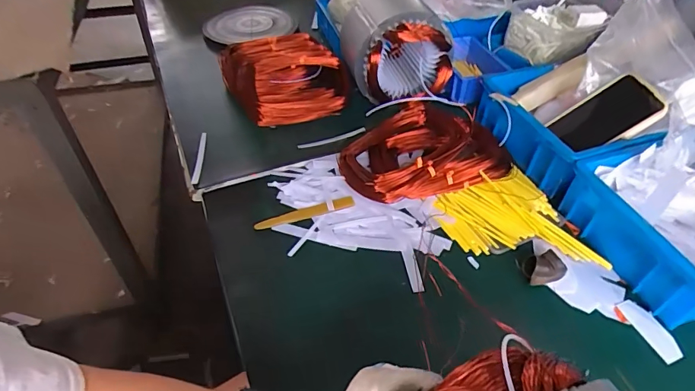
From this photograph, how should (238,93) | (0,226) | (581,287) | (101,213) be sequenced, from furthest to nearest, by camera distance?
(0,226), (101,213), (238,93), (581,287)

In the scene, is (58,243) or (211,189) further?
(58,243)

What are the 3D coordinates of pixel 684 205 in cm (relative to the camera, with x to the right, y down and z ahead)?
(39.6, 1.1, 51.3)

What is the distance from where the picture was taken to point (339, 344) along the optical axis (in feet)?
1.542

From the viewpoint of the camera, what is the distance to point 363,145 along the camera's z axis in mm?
628

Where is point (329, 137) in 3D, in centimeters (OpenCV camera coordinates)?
(-2.7, -8.8, 66.0)

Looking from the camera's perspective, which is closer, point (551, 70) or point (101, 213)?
point (551, 70)

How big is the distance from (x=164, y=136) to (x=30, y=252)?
0.608m

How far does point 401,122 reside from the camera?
2.092 feet

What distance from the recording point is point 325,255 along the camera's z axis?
525 millimetres

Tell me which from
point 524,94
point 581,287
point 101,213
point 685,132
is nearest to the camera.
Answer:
point 581,287

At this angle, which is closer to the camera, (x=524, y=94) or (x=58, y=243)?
(x=524, y=94)

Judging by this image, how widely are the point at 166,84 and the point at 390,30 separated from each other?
0.421 meters

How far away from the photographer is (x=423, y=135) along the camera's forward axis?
64.6 cm

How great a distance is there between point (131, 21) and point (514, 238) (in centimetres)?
227.7

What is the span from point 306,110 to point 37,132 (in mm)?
441

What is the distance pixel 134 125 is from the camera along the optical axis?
1735 millimetres

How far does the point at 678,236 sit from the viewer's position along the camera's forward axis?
46.6cm

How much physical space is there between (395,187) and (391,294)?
0.469 ft

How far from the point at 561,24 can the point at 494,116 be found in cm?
25.2

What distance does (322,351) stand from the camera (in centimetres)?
46.8

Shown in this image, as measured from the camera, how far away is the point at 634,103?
0.566m

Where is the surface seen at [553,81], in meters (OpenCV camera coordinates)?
(0.316, -0.174, 0.668)
